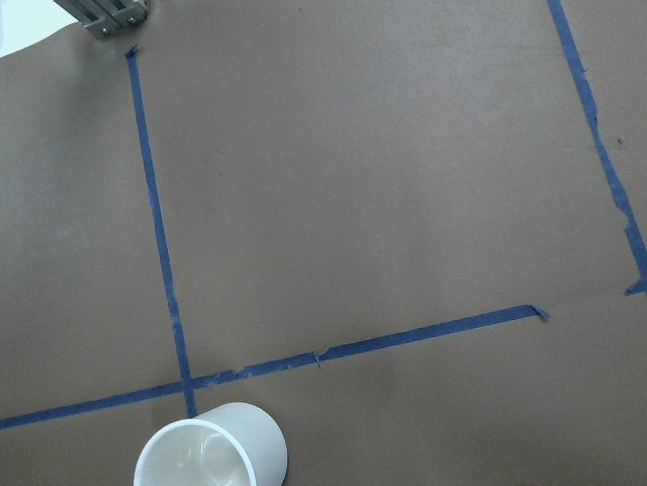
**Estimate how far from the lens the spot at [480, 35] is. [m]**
0.406m

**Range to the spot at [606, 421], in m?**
0.348m

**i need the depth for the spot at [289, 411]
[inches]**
15.9in

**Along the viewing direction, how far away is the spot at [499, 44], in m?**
0.402m

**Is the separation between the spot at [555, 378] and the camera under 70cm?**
Yes

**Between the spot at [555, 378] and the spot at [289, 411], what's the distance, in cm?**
21.7cm

